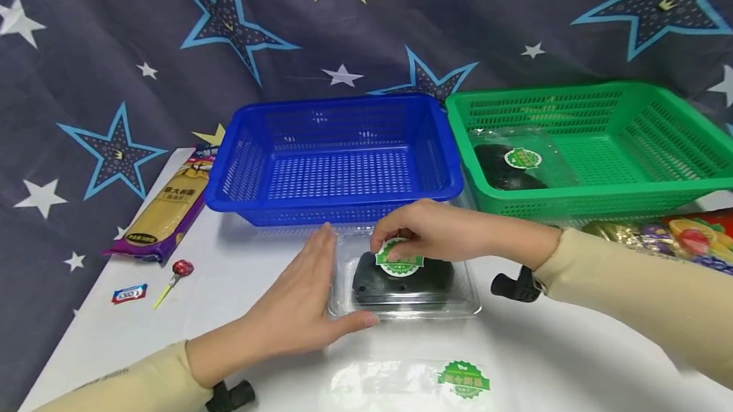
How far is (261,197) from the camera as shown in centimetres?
56.4

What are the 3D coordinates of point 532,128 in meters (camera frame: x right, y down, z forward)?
(0.272, -0.140, 0.562)

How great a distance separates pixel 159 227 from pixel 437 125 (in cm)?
46.5

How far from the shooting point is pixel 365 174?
59.3cm

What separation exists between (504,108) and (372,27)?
278mm

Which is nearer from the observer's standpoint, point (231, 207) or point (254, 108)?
point (231, 207)

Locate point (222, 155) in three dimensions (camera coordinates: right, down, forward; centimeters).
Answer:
(-21.8, -8.4, 49.1)

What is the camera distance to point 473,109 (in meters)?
0.593

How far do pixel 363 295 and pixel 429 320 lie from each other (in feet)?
0.299

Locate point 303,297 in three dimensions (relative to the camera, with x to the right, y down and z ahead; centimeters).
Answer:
(-6.4, 10.2, 32.7)

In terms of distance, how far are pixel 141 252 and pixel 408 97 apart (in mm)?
501

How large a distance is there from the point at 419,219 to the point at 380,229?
2.11 inches

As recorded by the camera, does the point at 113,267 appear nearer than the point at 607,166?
Yes

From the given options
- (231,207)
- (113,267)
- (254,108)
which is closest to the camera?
(231,207)

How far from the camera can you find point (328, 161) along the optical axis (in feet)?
2.040

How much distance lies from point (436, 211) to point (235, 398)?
0.942ft

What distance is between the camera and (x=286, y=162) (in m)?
0.624

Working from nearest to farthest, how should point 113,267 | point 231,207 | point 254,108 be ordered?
1. point 231,207
2. point 113,267
3. point 254,108

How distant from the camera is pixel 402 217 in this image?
0.340 metres

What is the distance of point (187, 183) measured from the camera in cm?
56.9

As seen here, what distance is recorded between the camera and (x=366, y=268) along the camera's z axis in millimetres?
406

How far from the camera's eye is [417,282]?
1.335 ft
